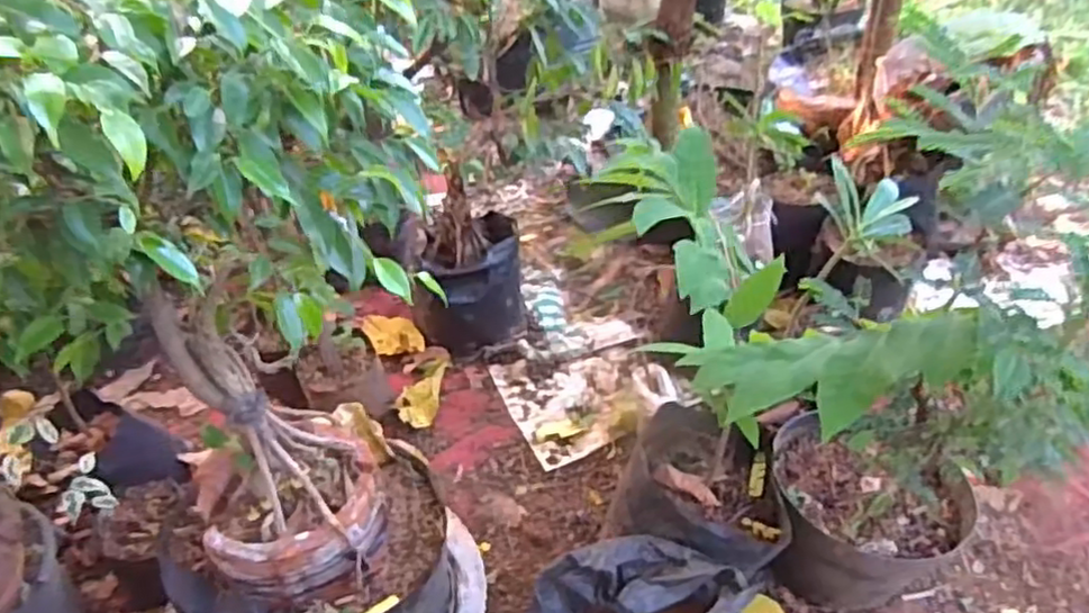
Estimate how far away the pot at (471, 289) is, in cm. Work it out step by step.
Edges: (477, 217), (476, 352)
Actual size: about 22.7 cm
Apparent size = sqrt((477 - 476)^2 + (352 - 217)^2) = 135 px
Focal length: about 750 px
Depth = focal length * actual size / apparent size = 750 * 22.7 / 135 = 126.1 cm
